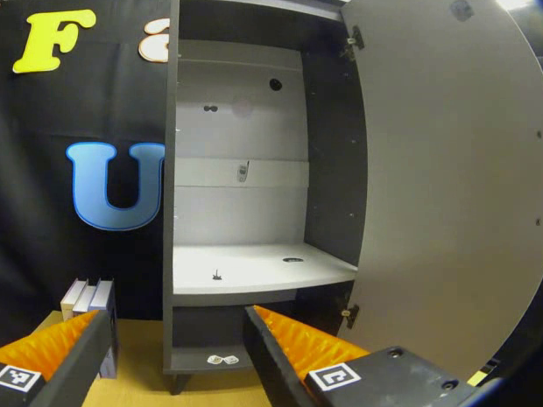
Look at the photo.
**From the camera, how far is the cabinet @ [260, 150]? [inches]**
28.7 inches.

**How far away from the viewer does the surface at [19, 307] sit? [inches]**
24.4 inches.

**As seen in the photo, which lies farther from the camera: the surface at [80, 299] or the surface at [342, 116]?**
The surface at [342, 116].

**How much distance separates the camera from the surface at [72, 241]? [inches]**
27.5 inches.

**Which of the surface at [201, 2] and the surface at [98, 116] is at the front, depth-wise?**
The surface at [201, 2].

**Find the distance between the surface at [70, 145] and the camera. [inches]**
26.4 inches.

